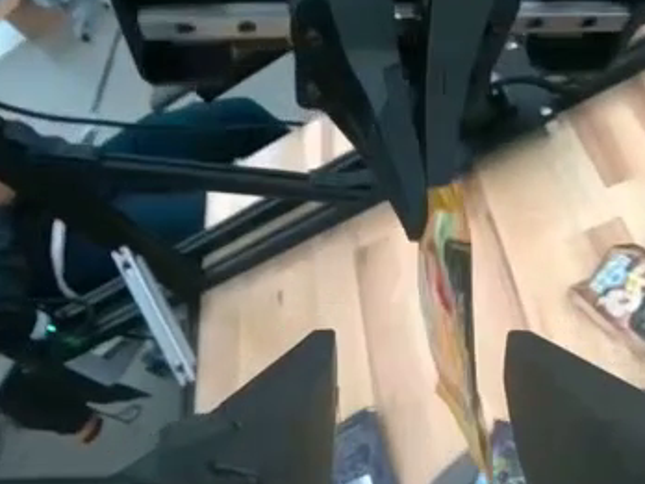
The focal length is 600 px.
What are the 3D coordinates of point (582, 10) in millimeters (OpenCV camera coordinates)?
(93, -83, 209)

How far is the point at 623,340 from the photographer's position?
1.280 ft

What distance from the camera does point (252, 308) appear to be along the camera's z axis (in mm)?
628

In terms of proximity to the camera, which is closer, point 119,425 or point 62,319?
point 62,319

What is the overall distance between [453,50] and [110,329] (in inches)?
25.12

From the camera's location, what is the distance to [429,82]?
0.18 meters

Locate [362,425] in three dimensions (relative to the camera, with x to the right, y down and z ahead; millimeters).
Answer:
(31, 141, 459)

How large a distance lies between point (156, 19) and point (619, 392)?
0.18 m

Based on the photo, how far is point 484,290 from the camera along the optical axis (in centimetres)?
47.8

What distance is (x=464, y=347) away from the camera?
0.511ft

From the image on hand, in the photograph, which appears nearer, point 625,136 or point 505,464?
point 505,464

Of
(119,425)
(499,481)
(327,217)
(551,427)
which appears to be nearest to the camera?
(551,427)

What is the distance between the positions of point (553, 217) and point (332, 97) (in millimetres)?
331

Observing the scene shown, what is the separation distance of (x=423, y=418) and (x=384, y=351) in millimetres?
72

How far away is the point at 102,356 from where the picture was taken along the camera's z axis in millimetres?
1490

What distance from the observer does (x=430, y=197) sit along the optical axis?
0.575 feet

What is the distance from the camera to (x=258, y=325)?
609 mm

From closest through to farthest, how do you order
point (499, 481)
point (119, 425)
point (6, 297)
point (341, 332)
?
point (499, 481) < point (341, 332) < point (6, 297) < point (119, 425)

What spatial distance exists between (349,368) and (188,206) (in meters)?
0.45

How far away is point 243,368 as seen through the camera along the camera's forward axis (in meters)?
0.59

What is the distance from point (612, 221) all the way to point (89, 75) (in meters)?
3.76

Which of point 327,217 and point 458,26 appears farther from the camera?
point 327,217

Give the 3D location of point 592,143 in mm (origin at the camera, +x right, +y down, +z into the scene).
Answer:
(229, -83, 493)
